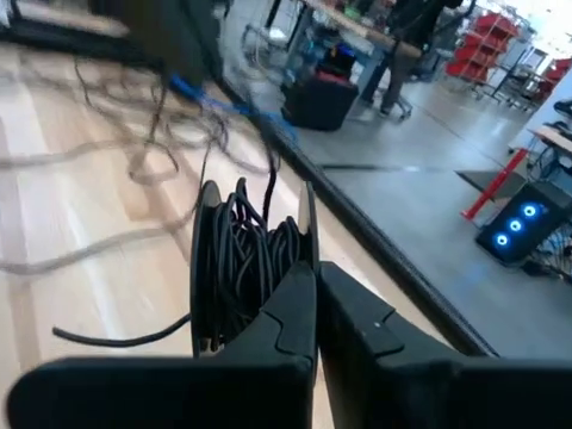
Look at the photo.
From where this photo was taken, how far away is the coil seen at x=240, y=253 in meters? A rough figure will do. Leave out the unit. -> 0.1
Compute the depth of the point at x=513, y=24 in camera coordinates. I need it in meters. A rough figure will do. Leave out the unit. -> 5.0
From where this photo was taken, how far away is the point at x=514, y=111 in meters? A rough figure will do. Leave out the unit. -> 5.4
